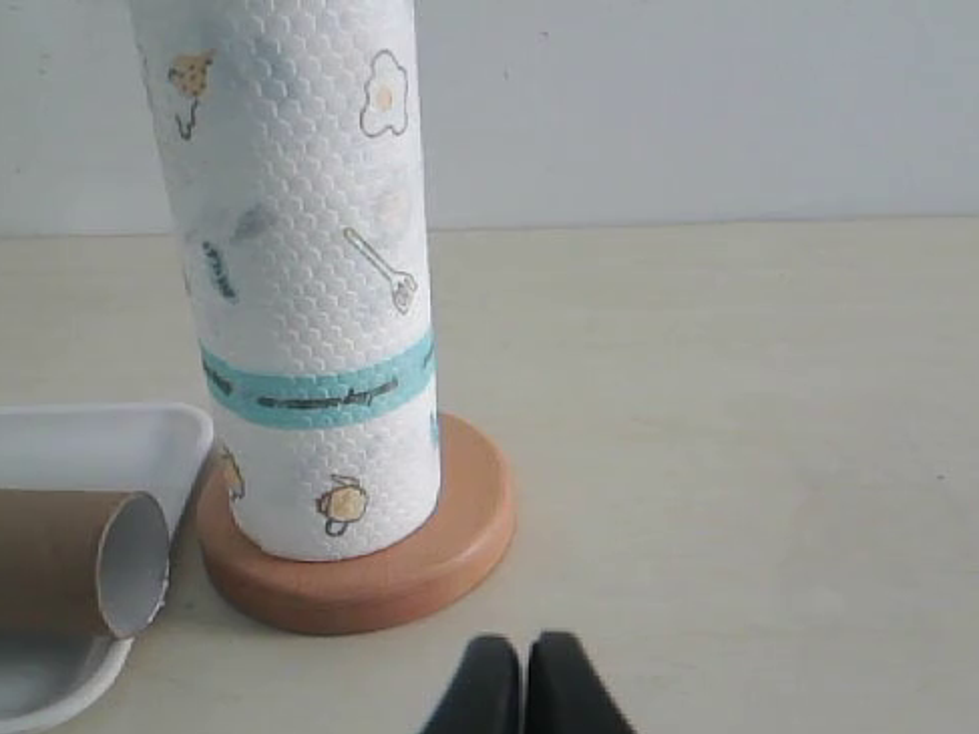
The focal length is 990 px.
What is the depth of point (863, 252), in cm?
63.0
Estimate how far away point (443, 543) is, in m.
0.374
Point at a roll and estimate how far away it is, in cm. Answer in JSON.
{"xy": [282, 99], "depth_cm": 26.2}
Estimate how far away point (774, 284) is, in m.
0.595
